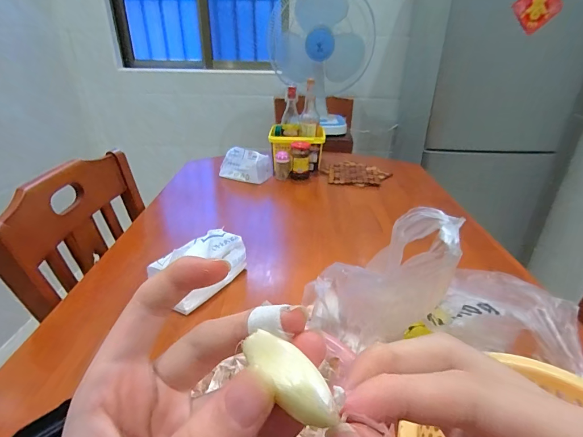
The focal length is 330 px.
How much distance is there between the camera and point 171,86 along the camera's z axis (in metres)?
2.06

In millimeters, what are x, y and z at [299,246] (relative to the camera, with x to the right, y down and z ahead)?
(17, 63, 742)

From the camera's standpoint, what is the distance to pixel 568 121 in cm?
137.2

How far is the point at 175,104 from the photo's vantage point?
2.10 meters

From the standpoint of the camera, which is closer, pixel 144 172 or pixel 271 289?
pixel 271 289

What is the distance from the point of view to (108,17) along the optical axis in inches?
73.36

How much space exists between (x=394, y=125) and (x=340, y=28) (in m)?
0.79

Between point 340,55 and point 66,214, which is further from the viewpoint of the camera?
point 340,55

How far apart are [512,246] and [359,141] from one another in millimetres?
1039

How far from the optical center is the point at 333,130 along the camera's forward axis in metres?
1.50

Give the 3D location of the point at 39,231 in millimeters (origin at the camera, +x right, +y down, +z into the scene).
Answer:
(-470, 25, 619)

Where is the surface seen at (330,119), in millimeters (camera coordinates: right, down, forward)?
(181, -460, 1538)

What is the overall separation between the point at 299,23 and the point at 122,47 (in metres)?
1.24

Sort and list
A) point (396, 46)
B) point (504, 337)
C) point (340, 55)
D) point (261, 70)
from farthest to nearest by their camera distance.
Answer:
point (261, 70) → point (396, 46) → point (340, 55) → point (504, 337)

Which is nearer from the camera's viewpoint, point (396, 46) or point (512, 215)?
point (512, 215)

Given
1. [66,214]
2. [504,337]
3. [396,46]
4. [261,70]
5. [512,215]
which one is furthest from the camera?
[261,70]

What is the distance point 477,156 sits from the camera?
5.325 ft

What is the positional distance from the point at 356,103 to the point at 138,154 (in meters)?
1.42

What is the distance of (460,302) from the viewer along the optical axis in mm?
419

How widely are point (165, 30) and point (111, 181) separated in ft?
5.26

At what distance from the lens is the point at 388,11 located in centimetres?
172.0

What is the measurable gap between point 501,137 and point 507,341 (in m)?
1.41

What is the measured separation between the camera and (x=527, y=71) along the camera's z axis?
137.2 cm
